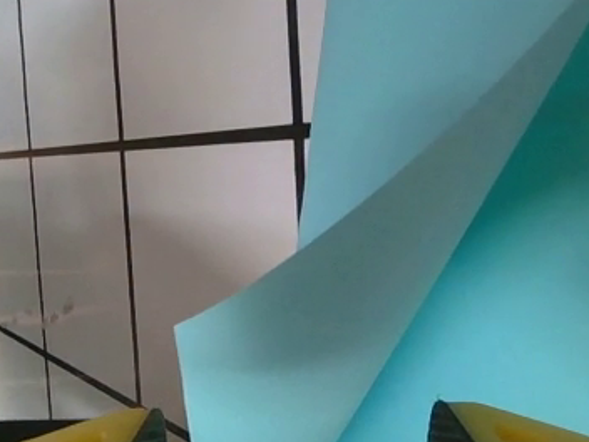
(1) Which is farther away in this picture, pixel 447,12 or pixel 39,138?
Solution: pixel 39,138
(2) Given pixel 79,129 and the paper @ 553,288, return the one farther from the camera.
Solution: pixel 79,129
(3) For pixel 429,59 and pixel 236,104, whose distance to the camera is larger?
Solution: pixel 236,104
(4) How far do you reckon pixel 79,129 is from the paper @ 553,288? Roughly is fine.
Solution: about 21 cm
